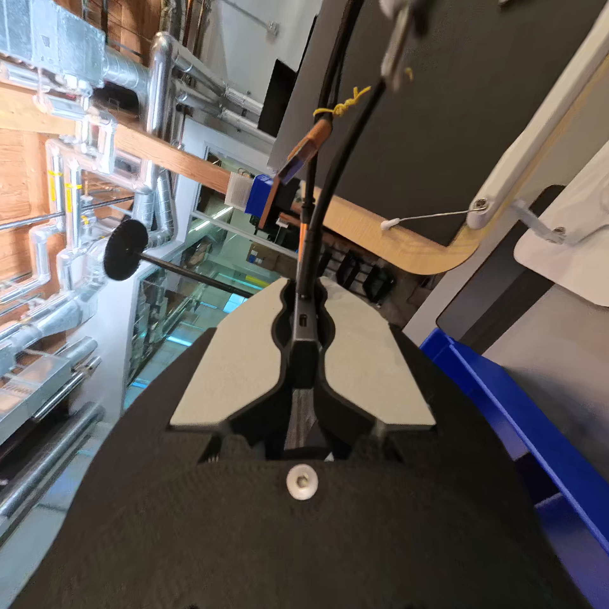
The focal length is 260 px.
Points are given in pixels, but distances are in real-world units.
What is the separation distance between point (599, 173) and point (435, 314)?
27.2 cm

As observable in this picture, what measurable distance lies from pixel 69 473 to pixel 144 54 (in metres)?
5.651

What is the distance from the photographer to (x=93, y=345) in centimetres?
336.0

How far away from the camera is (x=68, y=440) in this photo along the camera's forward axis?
3.525 meters

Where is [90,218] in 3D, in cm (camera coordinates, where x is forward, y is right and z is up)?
(284.8, -238.5, 96.3)

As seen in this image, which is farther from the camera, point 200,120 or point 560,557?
point 200,120

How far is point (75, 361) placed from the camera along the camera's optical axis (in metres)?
3.118

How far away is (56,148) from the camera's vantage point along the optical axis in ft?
7.031

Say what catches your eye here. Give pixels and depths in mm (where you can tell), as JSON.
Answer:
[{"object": "yellow string", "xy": [343, 105]}, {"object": "dark grey hub", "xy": [304, 329], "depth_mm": 89}, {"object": "orange USB-A plug", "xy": [298, 158], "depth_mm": 100}]

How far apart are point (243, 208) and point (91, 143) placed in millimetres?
1834

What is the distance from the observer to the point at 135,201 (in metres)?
3.055

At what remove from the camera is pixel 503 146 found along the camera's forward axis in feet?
0.691

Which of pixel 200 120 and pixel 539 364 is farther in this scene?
pixel 200 120

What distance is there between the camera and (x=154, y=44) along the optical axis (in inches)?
83.64

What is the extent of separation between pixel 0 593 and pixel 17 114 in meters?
4.800

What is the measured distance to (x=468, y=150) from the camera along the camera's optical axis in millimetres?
227

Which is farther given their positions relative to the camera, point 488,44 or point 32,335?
point 32,335

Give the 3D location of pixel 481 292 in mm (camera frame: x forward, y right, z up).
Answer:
(404, 280, 18)
